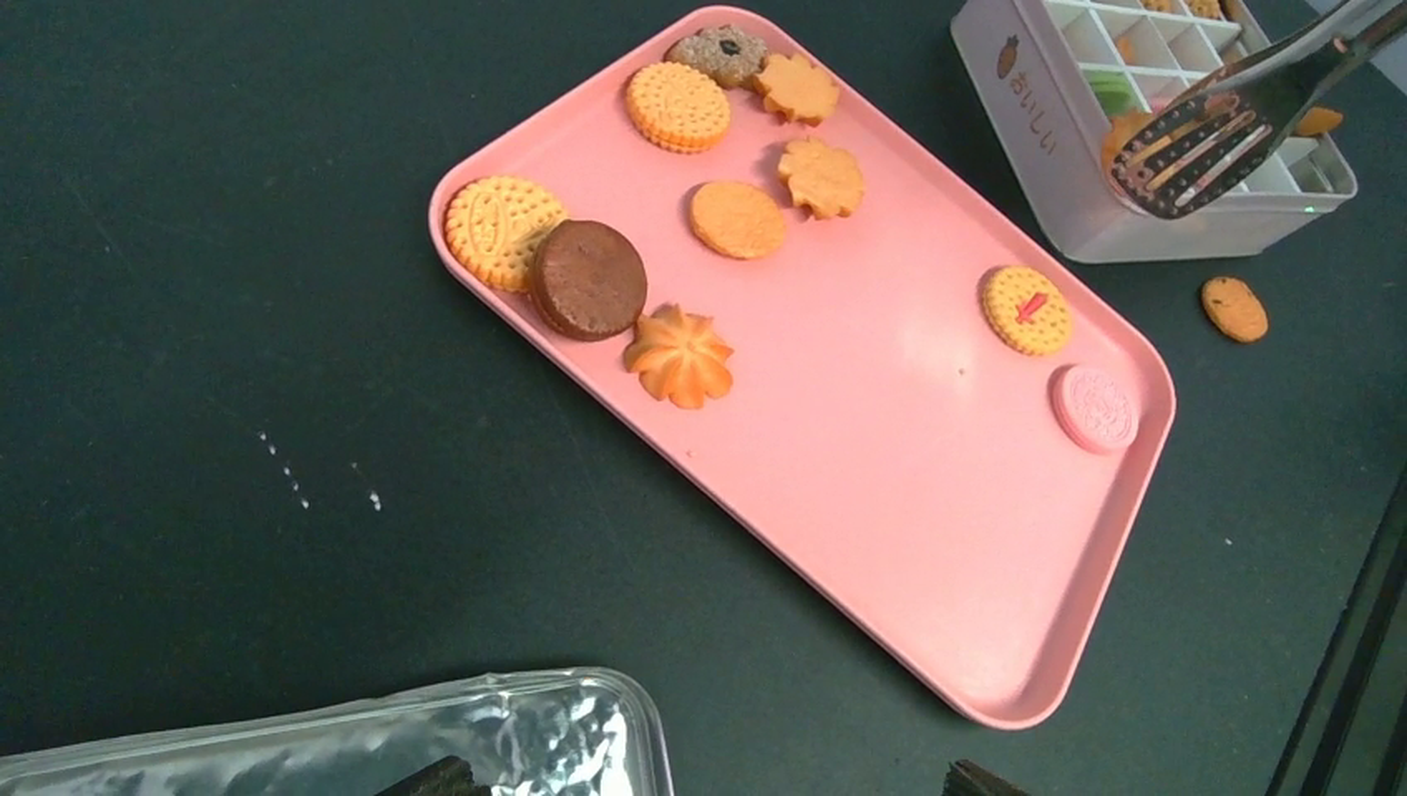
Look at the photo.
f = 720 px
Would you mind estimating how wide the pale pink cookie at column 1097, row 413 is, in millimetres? Just about 46 mm.
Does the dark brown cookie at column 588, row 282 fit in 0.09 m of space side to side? Yes.
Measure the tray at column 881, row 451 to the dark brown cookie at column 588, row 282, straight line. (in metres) Close to 0.137 m.
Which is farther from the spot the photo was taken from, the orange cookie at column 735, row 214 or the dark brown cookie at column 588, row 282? Farther: the orange cookie
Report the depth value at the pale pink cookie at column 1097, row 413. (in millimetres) It's roughly 336 mm from the lens.
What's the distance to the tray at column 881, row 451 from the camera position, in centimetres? 29.9 cm, roughly.
